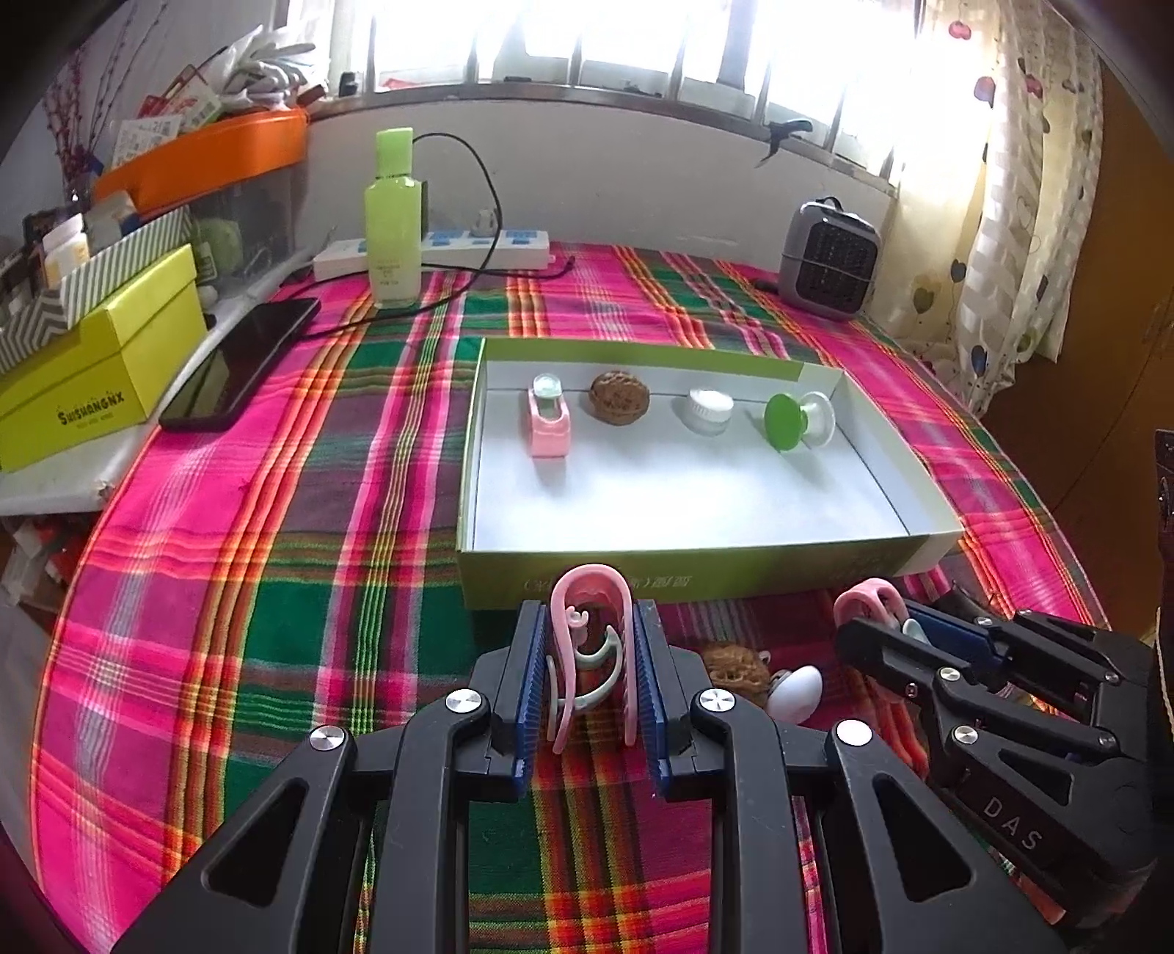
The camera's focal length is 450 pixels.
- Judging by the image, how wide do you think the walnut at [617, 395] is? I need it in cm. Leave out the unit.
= 3.1
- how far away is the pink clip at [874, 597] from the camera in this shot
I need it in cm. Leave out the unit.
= 13.3
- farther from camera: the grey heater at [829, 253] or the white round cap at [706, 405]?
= grey heater
